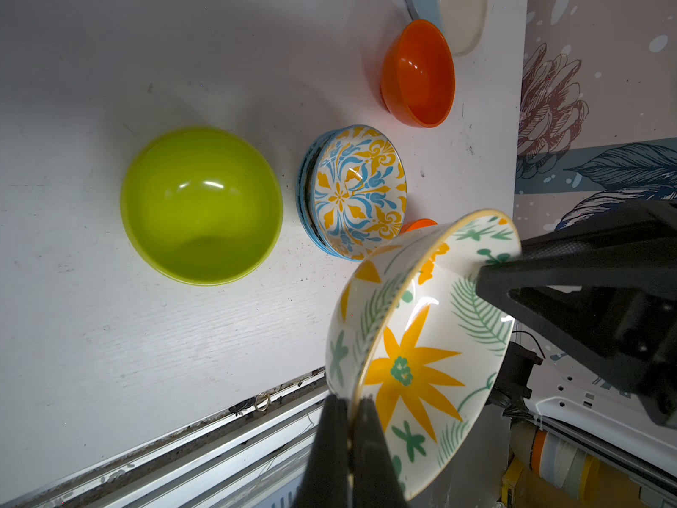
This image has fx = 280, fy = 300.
(1) What depth does the camera see the spot at 296,202 at?
Solution: 31.4 cm.
(2) What depth does the camera see the spot at 406,324 at?
Solution: 16.9 cm.
(3) What depth does the camera see the spot at 552,408 at?
Solution: 35.6 cm.
(4) What depth does the camera see the spot at 375,485 at?
Solution: 6.1 cm.
(5) What depth does the camera see the spot at 592,429 at?
Solution: 32.7 cm.
(6) What depth does the camera see the spot at 284,126 at?
Solution: 29.7 cm.
